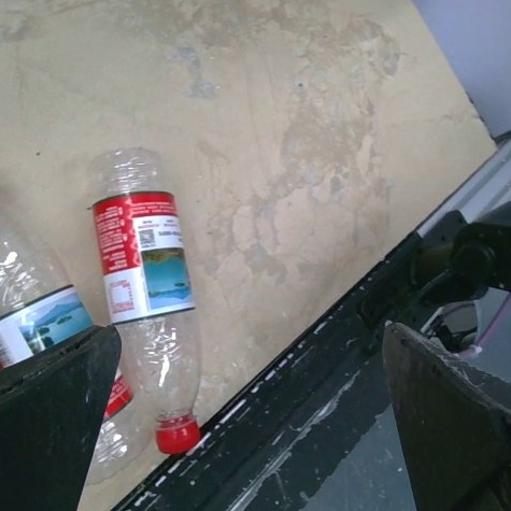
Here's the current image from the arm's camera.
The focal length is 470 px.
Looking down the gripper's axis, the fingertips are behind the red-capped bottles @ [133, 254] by 14 cm.
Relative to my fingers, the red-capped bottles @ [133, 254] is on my left.
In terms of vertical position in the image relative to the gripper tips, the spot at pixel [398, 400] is further down.
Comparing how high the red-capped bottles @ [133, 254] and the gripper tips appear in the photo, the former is higher.
